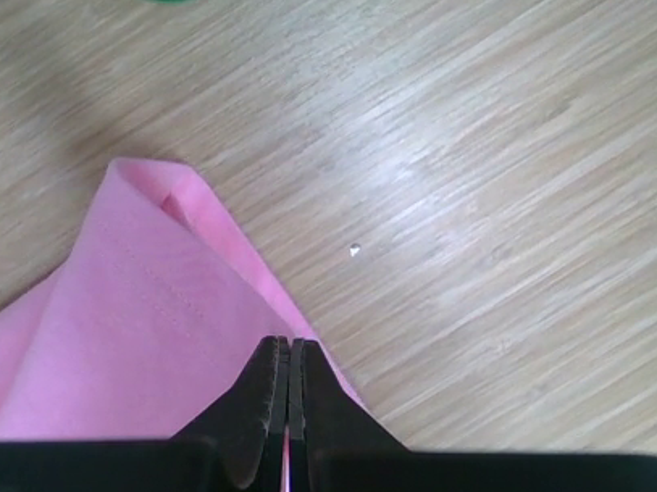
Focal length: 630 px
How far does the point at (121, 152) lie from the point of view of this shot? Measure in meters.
0.219

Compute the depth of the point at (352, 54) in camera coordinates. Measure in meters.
0.227

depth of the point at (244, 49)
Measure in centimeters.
21.9

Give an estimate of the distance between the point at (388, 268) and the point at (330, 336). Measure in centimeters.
3.6

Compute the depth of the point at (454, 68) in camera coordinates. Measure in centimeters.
23.7

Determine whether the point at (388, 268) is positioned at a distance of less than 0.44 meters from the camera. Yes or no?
yes

